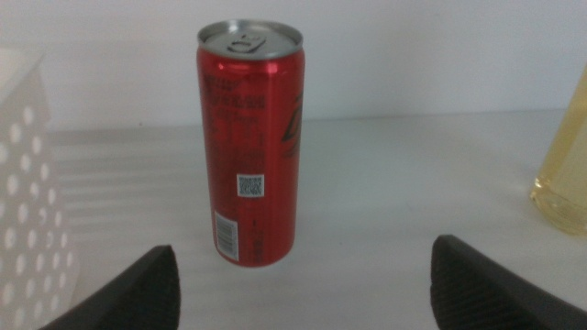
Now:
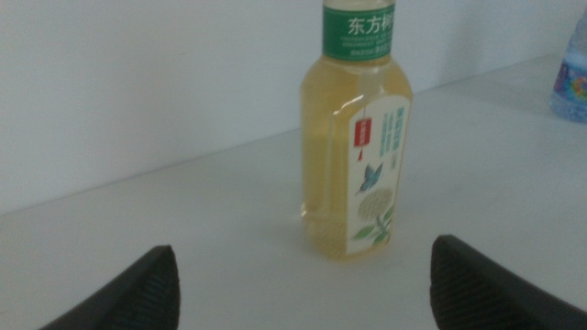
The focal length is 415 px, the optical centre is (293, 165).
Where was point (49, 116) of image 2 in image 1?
[313, 56]
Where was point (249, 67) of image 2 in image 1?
[489, 44]
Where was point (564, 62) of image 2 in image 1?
out of view
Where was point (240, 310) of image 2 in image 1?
hidden
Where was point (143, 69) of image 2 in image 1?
[399, 28]
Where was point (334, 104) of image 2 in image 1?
out of view
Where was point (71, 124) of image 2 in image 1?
[326, 66]
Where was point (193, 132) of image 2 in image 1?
[416, 96]
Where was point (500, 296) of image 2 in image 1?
on the gripper
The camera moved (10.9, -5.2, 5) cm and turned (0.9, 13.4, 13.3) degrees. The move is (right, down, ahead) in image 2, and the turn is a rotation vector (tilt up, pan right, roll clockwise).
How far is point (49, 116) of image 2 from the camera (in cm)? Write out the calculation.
Same point in image 1: (313, 56)
Lens distortion: small
Without the rotation = (313, 56) rotated by (-0.9, -13.4, -13.3) degrees = (190, 70)
Shift in x = 190 - 49 = 141 px
Pixels from centre = 190 - 293 = -103 px
Depth = (focal length * move right - pixels from centre * move ahead) / shift = (415 * 10.9 - (-103) * 5) / 141 = (4523.5 - (-515)) / 141 = 5038.5 / 141 = 35.7 cm
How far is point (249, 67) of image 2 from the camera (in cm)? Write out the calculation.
Same point in image 1: (489, 44)
Lens distortion: small
Without the rotation = (489, 44) rotated by (-0.9, -13.4, -13.3) degrees = (351, 31)
Shift in x = 351 - 249 = 102 px
Pixels from centre = 351 - 293 = 58 px
Depth = (focal length * move right - pixels from centre * move ahead) / shift = (415 * 10.9 - 58 * 5) / 102 = (4523.5 - 290) / 102 = 4233.5 / 102 = 41.5 cm
